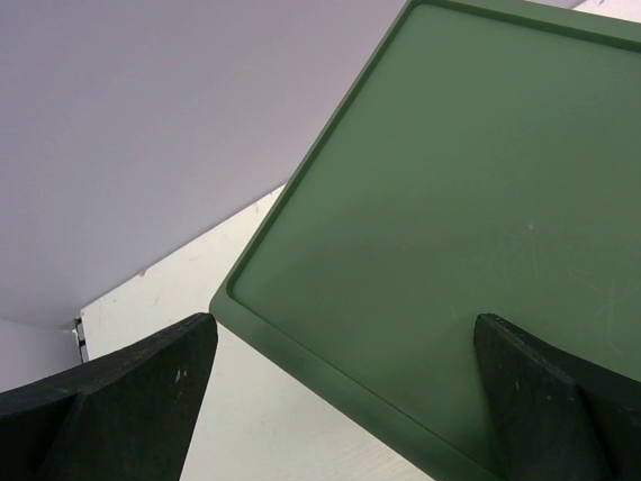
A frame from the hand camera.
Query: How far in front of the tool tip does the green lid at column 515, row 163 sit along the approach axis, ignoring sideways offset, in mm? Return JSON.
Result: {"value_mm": 57}
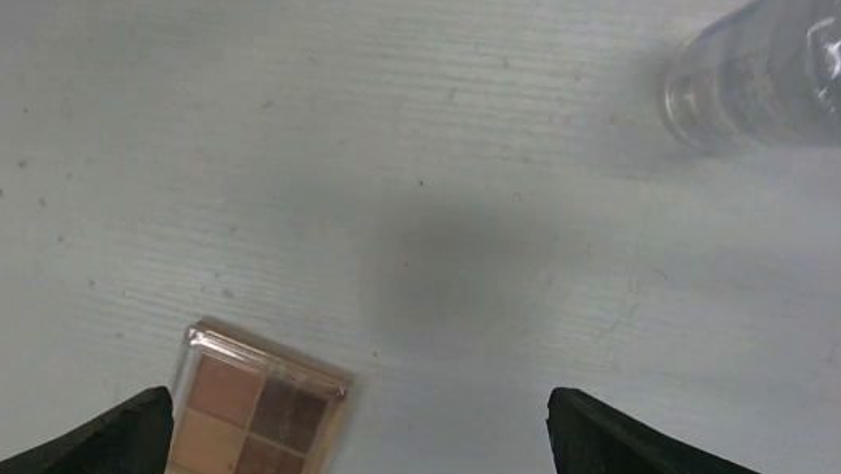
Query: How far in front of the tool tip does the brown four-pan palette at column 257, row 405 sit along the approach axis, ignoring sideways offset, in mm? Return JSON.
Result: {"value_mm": 54}
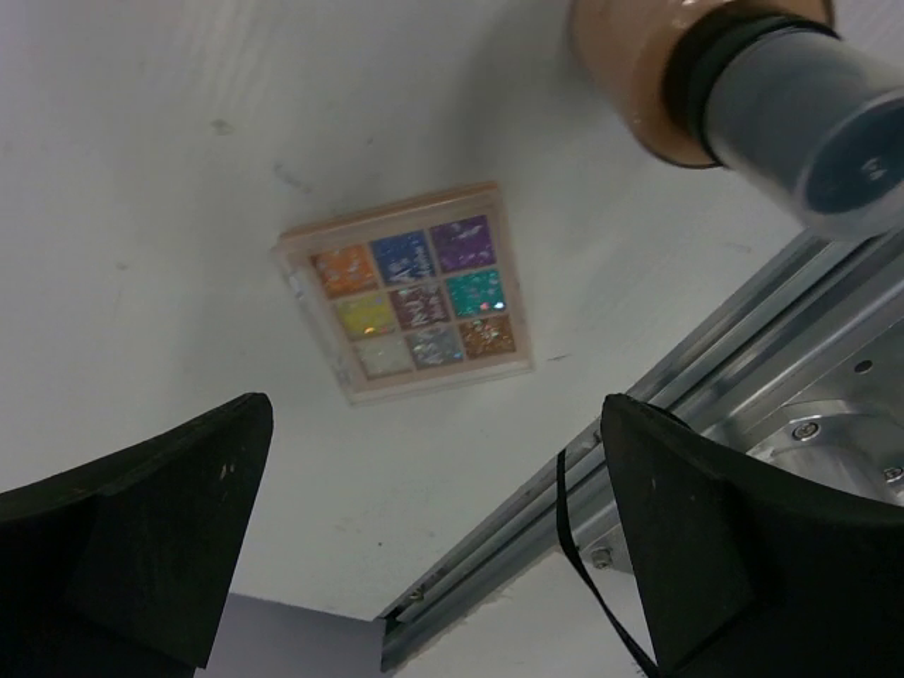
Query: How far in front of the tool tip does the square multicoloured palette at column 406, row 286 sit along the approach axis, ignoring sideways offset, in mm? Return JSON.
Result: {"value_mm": 51}
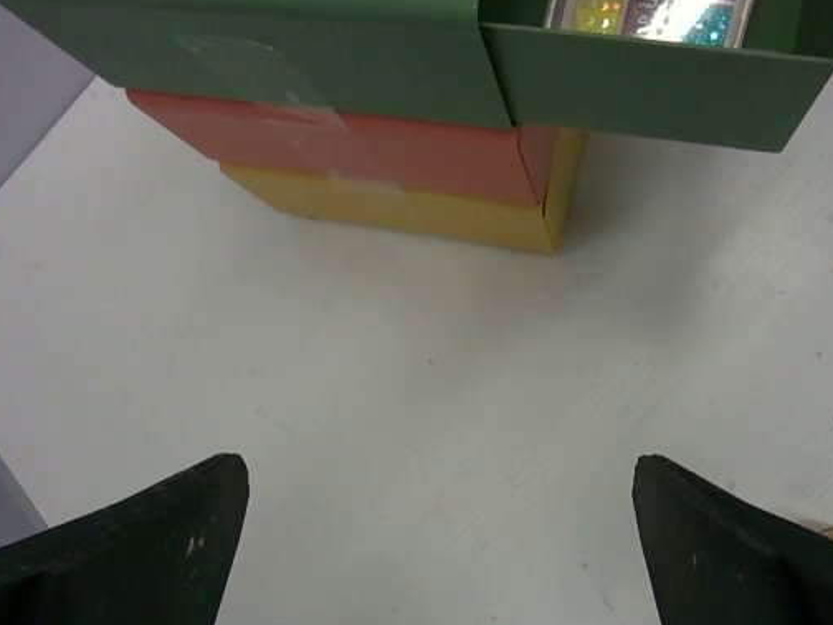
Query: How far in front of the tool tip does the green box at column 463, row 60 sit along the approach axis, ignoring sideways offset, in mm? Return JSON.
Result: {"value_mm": 137}
